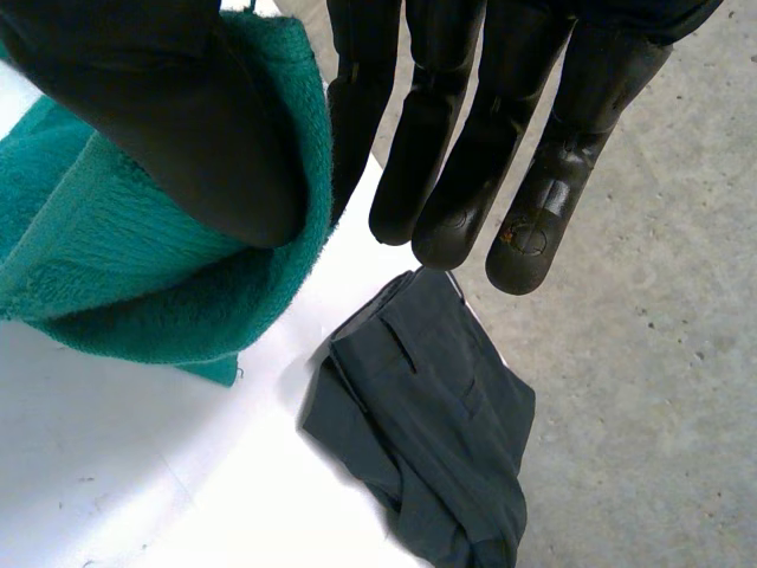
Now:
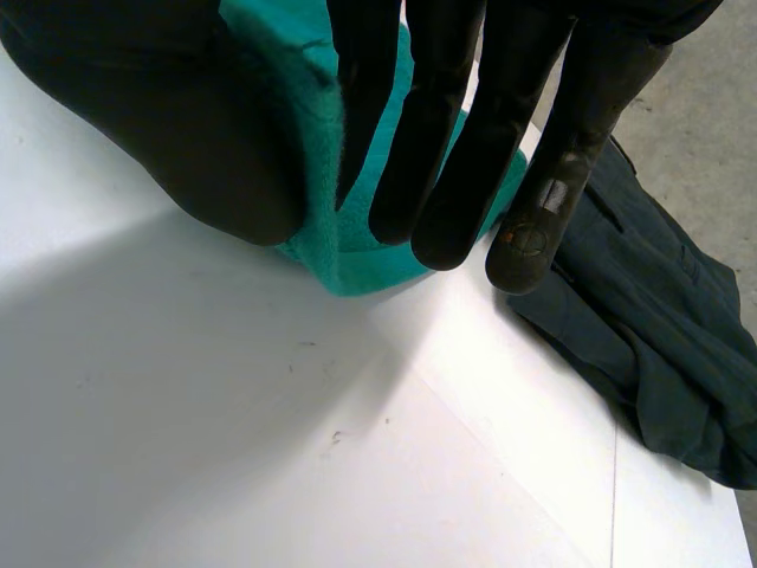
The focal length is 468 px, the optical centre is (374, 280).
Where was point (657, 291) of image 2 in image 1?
[434, 425]
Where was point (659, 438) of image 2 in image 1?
[416, 547]
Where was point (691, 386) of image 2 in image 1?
[443, 508]
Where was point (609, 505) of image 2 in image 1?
out of view
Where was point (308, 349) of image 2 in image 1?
[84, 484]
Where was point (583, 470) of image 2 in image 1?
out of view
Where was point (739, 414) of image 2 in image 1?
[477, 533]
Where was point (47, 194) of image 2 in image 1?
out of view
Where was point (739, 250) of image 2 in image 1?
[567, 360]
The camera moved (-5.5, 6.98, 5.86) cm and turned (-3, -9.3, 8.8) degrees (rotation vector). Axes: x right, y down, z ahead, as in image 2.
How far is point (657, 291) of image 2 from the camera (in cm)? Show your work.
In image 1: (434, 425)
Lens distortion: small
With the camera's turn undone = (434, 425) rotated by (3, 9.3, -8.8) degrees = (532, 387)
Disparity in x = 532 - 657 = -125 px
Pixels from centre = 532 - 374 = 158 px
Depth = (focal length * move right - pixels from centre * move ahead) / disparity = (468 * (-5.5) - 158 * 5.86) / (-125) = (-2574 - 925.88) / (-125) = -3499.88 / (-125) = 28.0 cm
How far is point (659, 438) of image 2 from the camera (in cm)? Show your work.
In image 1: (416, 547)
Lens distortion: small
With the camera's turn undone = (416, 547) rotated by (3, 9.3, -8.8) degrees = (531, 509)
Disparity in x = 531 - 659 = -128 px
Pixels from centre = 531 - 374 = 157 px
Depth = (focal length * move right - pixels from centre * move ahead) / disparity = (468 * (-5.5) - 157 * 5.86) / (-128) = (-2574 - 920.02) / (-128) = -3494.02 / (-128) = 27.3 cm
